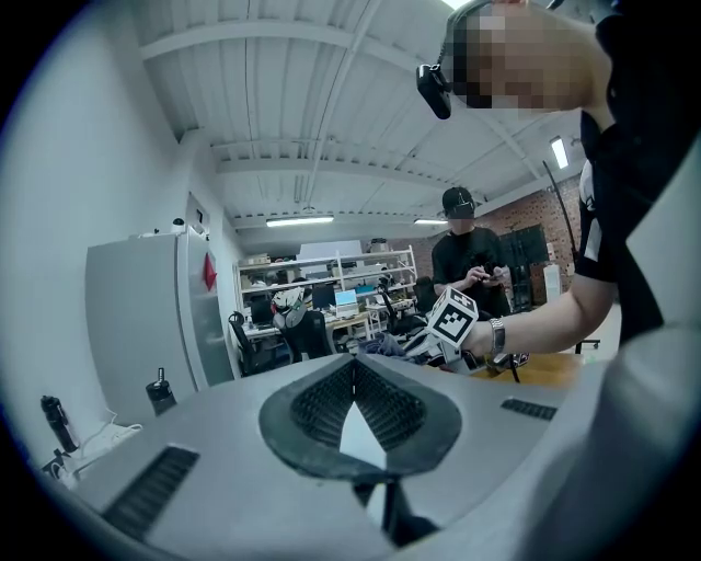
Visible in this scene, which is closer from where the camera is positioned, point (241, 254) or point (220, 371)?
point (220, 371)

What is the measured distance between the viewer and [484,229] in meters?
0.872

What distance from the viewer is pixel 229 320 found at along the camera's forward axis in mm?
1671

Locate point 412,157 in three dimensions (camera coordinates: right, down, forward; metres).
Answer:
(0.904, -1.733, 2.065)

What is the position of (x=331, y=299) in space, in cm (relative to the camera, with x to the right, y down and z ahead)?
(-34.9, 44.5, 289.1)

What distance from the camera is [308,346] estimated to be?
144.1 cm

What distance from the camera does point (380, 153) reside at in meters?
1.978

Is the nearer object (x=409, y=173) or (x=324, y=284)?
(x=409, y=173)

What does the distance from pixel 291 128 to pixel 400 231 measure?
3.663 meters

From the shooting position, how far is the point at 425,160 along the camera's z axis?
214.8 centimetres

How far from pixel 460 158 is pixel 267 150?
2.810m

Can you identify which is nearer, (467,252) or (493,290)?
(493,290)

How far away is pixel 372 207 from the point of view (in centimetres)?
361.2

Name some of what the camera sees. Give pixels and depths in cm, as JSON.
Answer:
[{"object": "person", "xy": [466, 258], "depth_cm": 87.8}]

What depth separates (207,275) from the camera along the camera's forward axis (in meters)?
0.652

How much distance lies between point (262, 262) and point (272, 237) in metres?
0.783

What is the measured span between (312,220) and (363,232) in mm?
1600

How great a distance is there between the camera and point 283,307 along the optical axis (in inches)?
50.83
